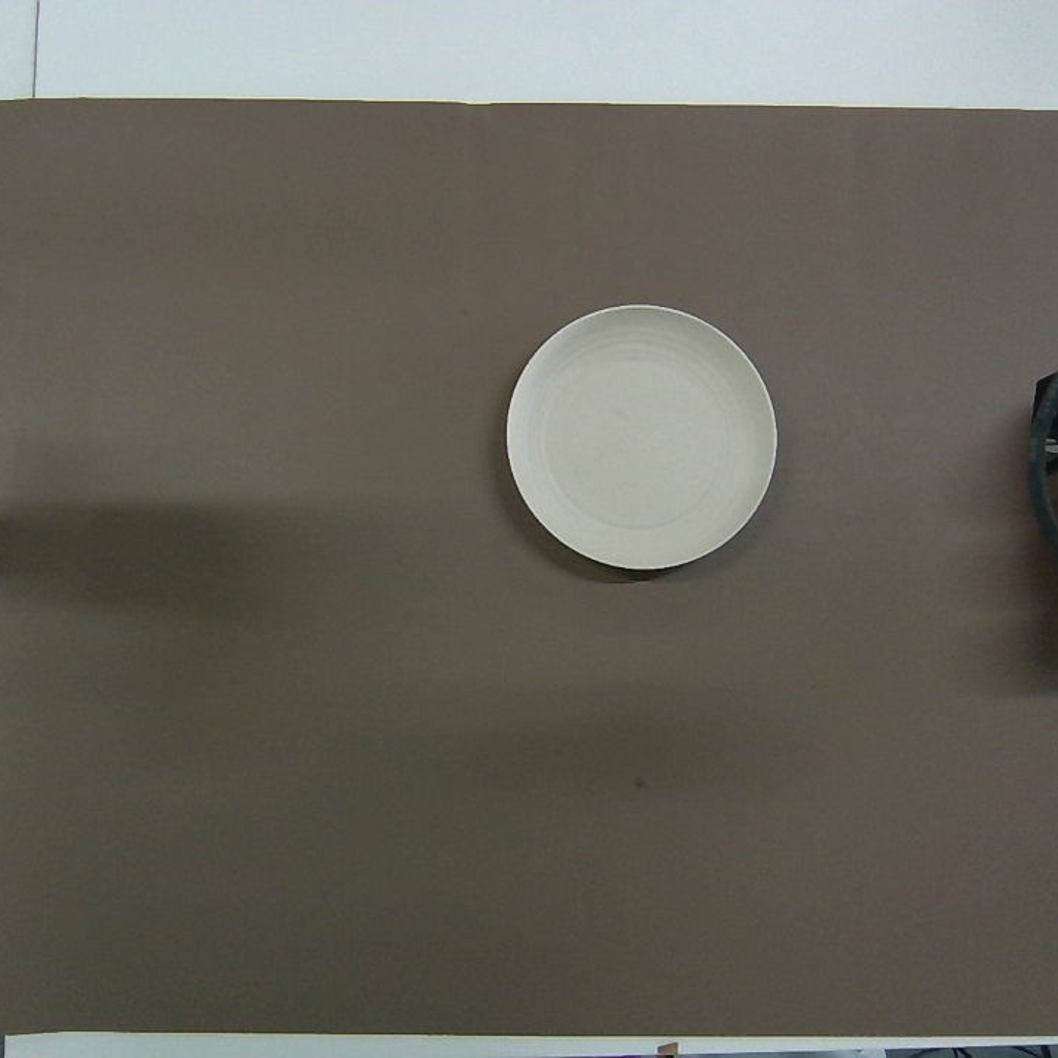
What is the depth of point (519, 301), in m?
0.88
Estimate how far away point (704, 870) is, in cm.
82.5
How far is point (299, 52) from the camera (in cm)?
91.3
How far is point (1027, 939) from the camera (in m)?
0.82
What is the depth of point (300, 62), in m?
0.91
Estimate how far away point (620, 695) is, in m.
0.84
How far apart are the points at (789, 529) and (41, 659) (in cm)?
64.0
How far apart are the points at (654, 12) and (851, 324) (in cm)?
33.6
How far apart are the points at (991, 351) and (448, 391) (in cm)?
47.4
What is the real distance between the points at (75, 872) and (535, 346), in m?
0.58
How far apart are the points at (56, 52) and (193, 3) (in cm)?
13.1
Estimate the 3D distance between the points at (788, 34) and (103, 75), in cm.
62.0
